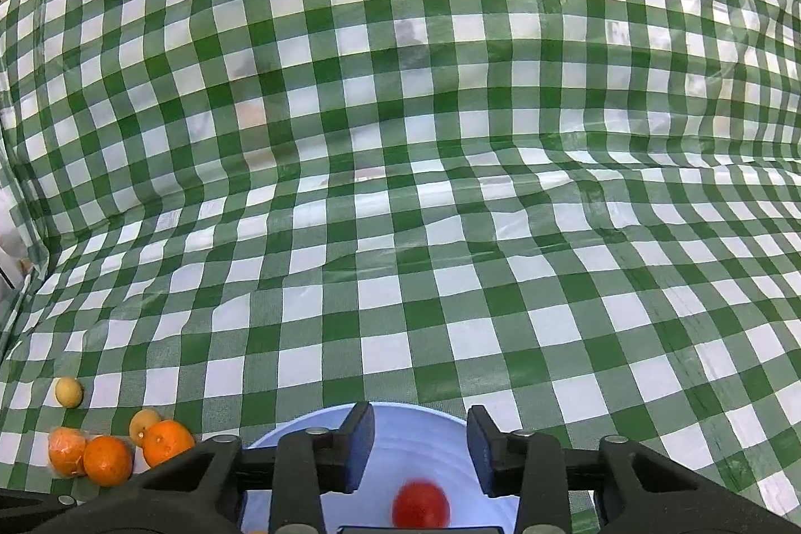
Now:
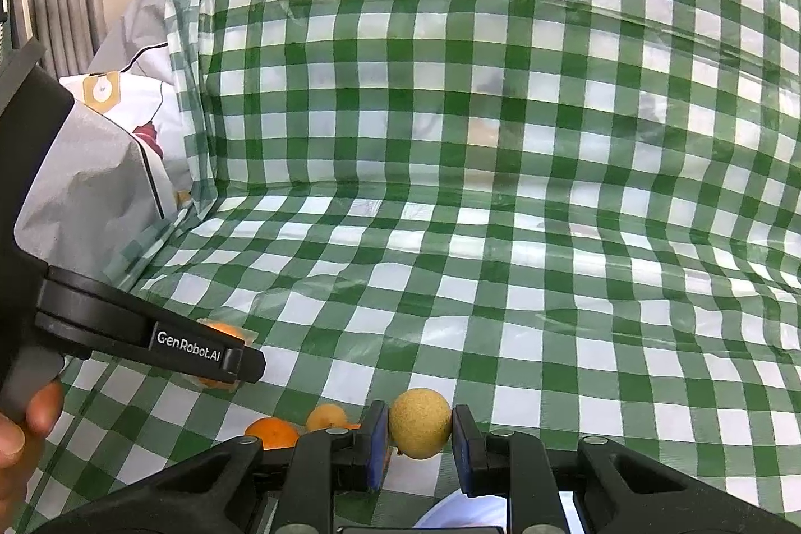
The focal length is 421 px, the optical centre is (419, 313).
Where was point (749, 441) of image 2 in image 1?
[576, 337]
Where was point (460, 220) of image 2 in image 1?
[248, 203]
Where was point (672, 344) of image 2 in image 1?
[467, 258]
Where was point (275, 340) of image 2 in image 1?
[103, 368]
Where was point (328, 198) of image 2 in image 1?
[139, 222]
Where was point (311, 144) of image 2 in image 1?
[111, 179]
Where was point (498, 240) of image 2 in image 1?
[281, 211]
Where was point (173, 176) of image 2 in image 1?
[11, 249]
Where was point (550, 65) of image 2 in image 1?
[295, 28]
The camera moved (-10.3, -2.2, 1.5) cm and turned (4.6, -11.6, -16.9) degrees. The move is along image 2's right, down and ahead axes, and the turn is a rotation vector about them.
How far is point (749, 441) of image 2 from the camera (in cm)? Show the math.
Match in image 1: (576, 337)
Lens distortion: too large to triangulate
Estimated depth ≈ 24.0 cm
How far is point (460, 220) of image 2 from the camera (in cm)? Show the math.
Match in image 1: (248, 203)
Lens distortion: too large to triangulate
Estimated depth ≈ 43.8 cm
